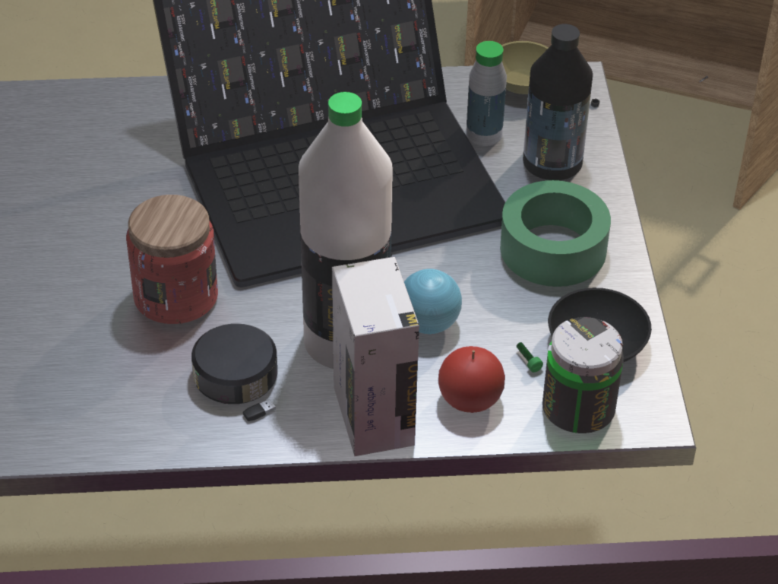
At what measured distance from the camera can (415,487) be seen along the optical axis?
8.956 ft

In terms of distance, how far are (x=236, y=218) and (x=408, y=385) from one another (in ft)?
1.210

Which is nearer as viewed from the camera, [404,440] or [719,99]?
[404,440]

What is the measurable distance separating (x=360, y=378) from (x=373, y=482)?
1.093 metres

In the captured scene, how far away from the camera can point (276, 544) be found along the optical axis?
2651 millimetres

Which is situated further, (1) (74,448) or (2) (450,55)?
(2) (450,55)

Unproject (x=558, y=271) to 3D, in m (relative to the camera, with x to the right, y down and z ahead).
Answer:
(0.178, -0.022, 1.893)

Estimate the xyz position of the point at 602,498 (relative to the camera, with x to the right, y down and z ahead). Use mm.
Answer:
(322, 311, 2720)

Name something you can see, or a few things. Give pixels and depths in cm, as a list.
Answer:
- ball [434,299]: 181.2 cm

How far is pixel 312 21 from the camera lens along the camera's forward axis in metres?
2.037

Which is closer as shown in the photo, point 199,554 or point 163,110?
point 163,110

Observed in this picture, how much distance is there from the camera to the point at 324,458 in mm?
1740

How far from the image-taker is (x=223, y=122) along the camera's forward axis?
2.034 meters

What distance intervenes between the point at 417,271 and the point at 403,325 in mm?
298

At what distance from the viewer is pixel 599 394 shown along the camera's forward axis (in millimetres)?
1721

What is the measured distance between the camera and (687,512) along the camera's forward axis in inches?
106.40

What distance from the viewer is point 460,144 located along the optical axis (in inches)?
80.84

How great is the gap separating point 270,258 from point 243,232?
5.1 cm
